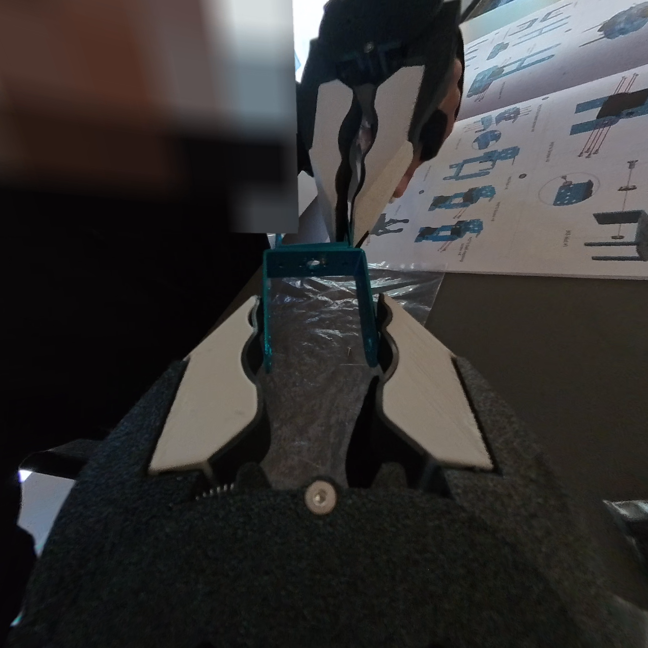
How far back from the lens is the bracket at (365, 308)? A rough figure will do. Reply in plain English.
Somewhere near 150 mm.

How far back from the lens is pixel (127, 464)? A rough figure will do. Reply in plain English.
Somewhere near 61 mm.

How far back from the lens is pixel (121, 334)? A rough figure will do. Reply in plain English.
Somewhere near 285 mm.

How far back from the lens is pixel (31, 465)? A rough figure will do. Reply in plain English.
Somewhere near 488 mm.

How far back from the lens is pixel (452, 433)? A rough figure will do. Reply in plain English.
Somewhere near 67 mm.

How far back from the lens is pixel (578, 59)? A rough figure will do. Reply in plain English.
Somewhere near 247 mm.

